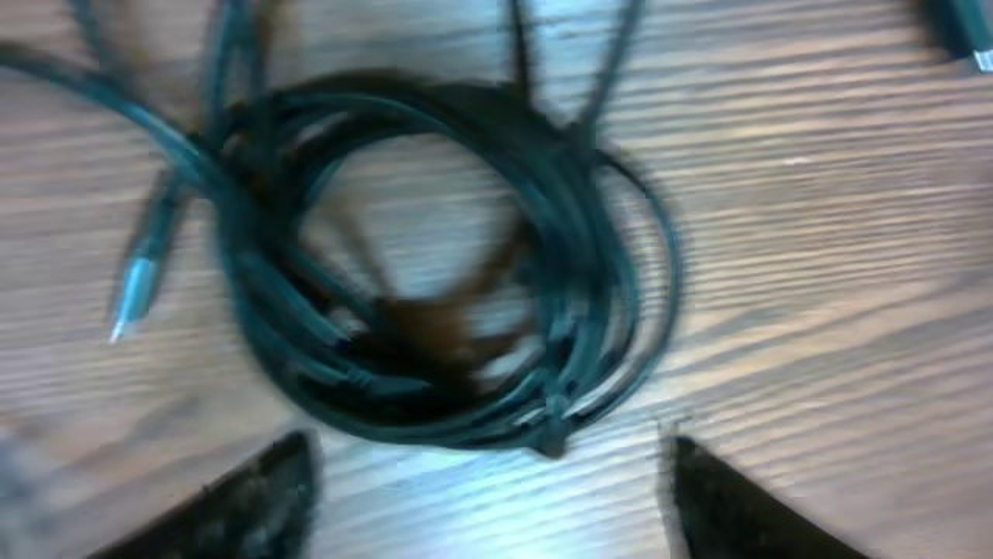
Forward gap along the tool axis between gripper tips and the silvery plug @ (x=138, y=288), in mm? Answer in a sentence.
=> Moving straight along its axis, the tool tip reaches the level of the silvery plug @ (x=138, y=288) after 51 millimetres.
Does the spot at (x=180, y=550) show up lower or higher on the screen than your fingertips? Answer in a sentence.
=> The spot at (x=180, y=550) is lower in the shot.
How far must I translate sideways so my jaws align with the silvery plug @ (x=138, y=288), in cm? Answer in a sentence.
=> The side offset from the fingertips to the silvery plug @ (x=138, y=288) works out to 9.8 centimetres to the left.
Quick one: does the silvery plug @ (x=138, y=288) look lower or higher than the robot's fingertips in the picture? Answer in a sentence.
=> In the picture, the silvery plug @ (x=138, y=288) appears higher than the robot's fingertips.
